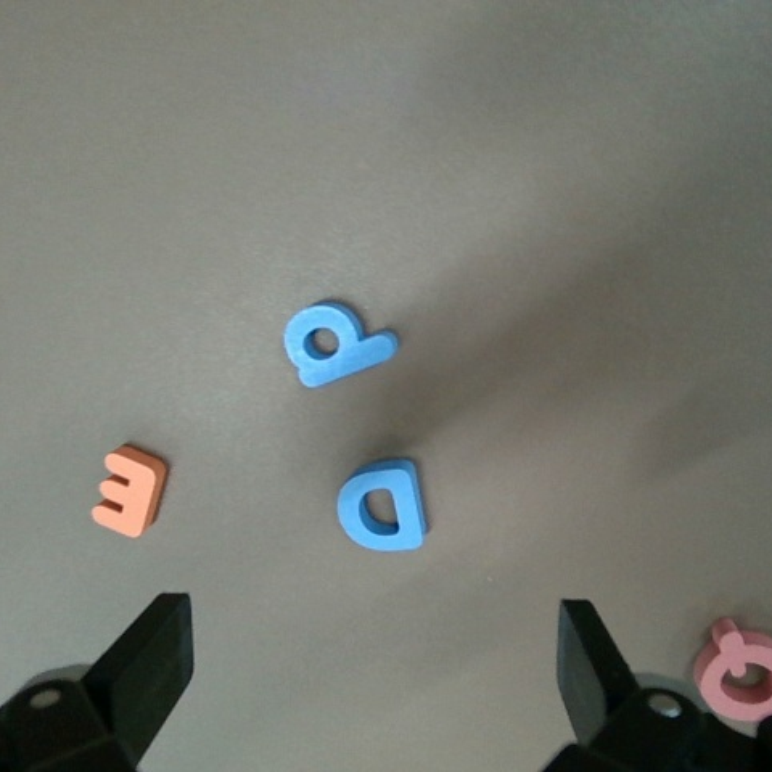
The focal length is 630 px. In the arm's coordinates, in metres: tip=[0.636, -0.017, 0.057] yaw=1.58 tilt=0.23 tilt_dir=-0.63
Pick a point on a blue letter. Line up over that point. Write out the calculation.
Blue letter: at (394, 475)
Where the gripper would land: (407, 529)
Gap right in the image ≈ -0.004 m
Gap up in the image ≈ 0.020 m
Image right, in the arm's axes = (cos(yaw), sin(yaw)) = (cos(1.58), sin(1.58)) = (-0.009, 1.000)
Image up, in the arm's axes = (-sin(yaw), cos(yaw)) = (-1.000, -0.009)
Move = gap right · image right + gap up · image up = -0.004 · (-0.009, 1.000) + 0.020 · (-1.000, -0.009) = (-0.020, -0.004) m
Target = tip + move = (0.636, -0.017) + (-0.020, -0.004) = (0.616, -0.021) m
Distance to move = √((-0.020)² + (-0.004)²) = 0.02040 m
Already lined up (within 0.02 m)? 0.02040 ≥ 0.02, so no
